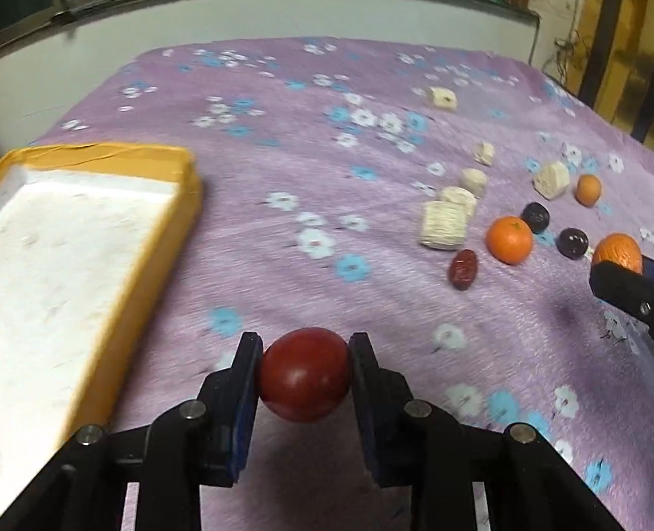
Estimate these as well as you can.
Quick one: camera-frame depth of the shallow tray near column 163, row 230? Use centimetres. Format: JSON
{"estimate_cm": 18.0}

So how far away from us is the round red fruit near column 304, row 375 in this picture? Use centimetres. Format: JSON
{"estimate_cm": 9.5}

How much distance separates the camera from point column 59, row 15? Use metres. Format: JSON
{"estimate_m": 0.782}

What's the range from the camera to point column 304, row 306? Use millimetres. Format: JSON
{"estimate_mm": 194}

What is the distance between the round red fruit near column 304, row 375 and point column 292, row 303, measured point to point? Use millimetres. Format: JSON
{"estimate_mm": 100}

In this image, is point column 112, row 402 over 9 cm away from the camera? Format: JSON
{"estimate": true}

